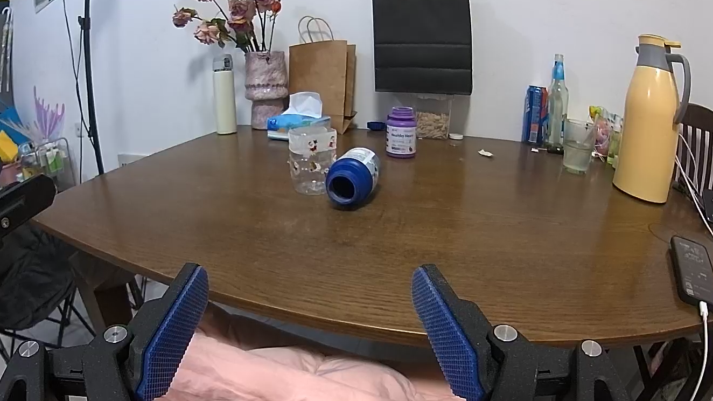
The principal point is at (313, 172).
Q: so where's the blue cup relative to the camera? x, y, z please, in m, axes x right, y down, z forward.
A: 0.051, 0.002, 0.406
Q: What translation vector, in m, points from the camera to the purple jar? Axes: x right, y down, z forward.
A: 0.182, -0.091, 0.638
